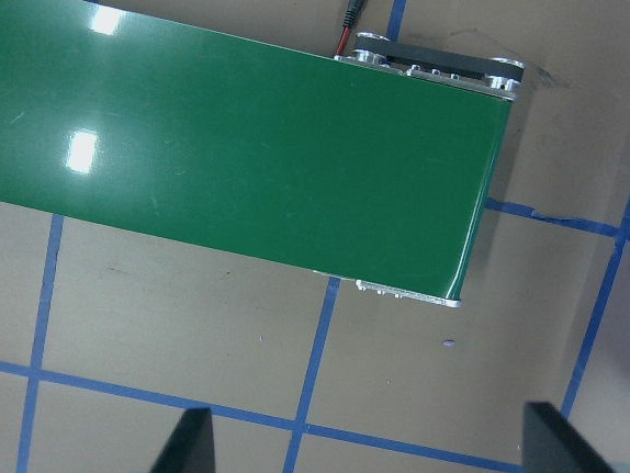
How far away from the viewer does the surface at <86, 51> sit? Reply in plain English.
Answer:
The picture puts the surface at <86, 51> at a depth of 14 in.
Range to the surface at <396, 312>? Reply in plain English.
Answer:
The picture puts the surface at <396, 312> at a depth of 18 in.
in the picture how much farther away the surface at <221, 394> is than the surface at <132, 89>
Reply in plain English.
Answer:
Relative to the camera, the surface at <221, 394> is deeper than the surface at <132, 89> by 4 in.
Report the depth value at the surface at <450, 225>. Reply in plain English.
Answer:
From the viewpoint of this photo, the surface at <450, 225> is 15 in away.
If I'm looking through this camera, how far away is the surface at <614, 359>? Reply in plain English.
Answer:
The surface at <614, 359> sits 18 in from the camera.
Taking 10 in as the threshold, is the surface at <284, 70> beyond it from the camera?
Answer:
Yep
